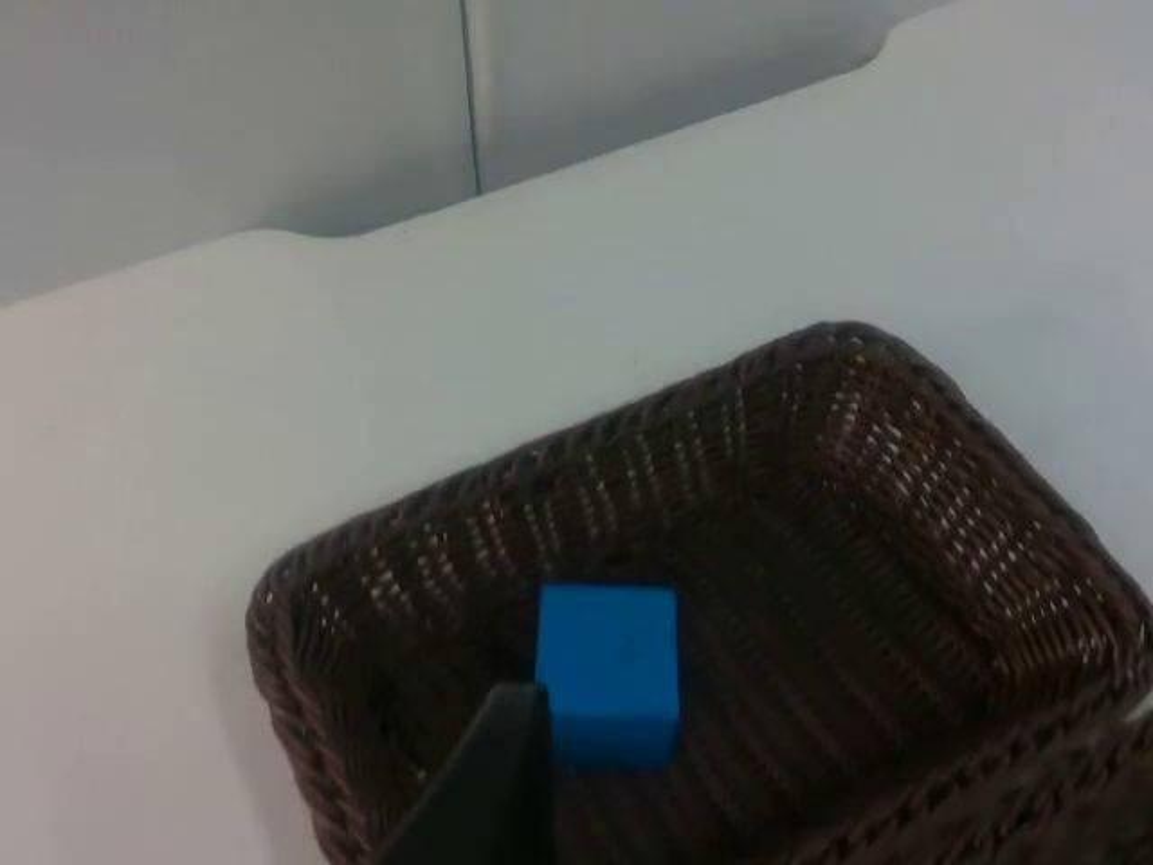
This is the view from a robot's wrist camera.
1. How wide do my fingers need to spread to hold the blue cube?
4.7cm.
2. Estimate the camera's range to the blue cube.
38.4cm.
3. Next: overall length of the blue cube.
6.9cm.
